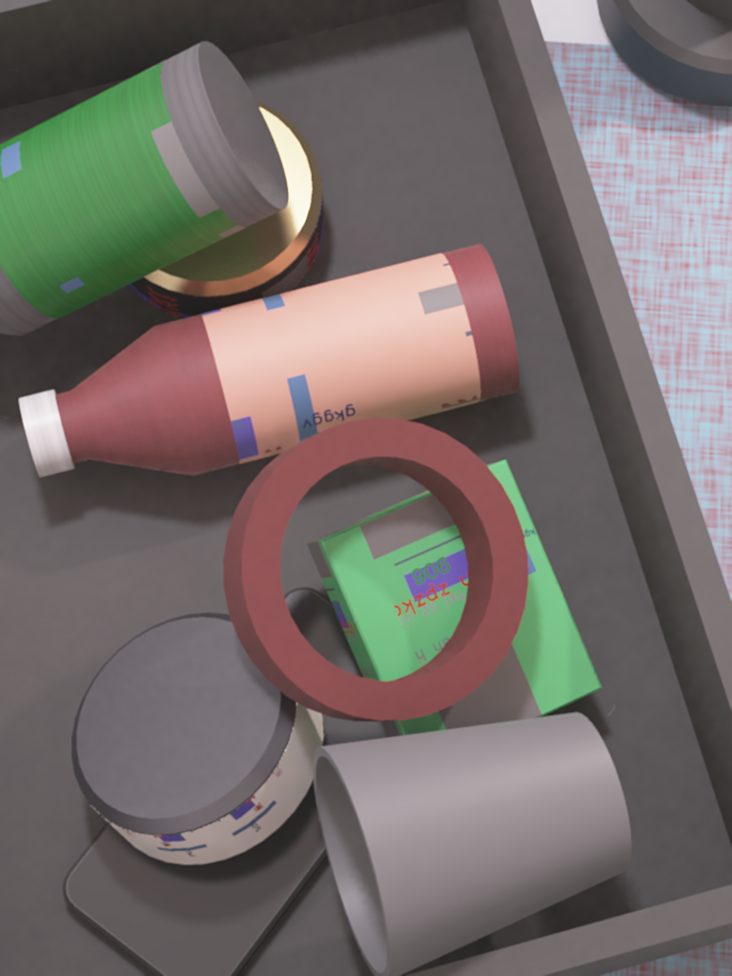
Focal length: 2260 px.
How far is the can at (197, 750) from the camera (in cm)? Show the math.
Physical size: about 8.7 cm
Edges: (111, 657), (274, 832)
Size in pixels = sqrt((274 - 111)^2 + (832 - 657)^2) = 239 px
Distance = focal length * physical size / size in pixels = 2260 * 8.7 / 239 = 82.3 cm
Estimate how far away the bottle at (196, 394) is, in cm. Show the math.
Physical size: about 17.9 cm
Edges: (28, 437), (508, 315)
Size in pixels = sqrt((508 - 28)^2 + (437 - 315)^2) = 495 px
Distance = focal length * physical size / size in pixels = 2260 * 17.9 / 495 = 81.7 cm
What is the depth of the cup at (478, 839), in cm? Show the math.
Physical size: about 6.5 cm
Edges: (451, 729), (501, 927)
Size in pixels = sqrt((501 - 451)^2 + (927 - 729)^2) = 204 px
Distance = focal length * physical size / size in pixels = 2260 * 6.5 / 204 = 72.0 cm
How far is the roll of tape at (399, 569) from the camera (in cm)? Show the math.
Physical size: about 10.5 cm
Edges: (223, 569), (527, 569)
Size in pixels = 527 - 223 = 304 px
Distance = focal length * physical size / size in pixels = 2260 * 10.5 / 304 = 78.1 cm
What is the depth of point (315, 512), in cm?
85.3
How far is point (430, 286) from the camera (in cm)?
82.1
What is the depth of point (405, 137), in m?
0.90
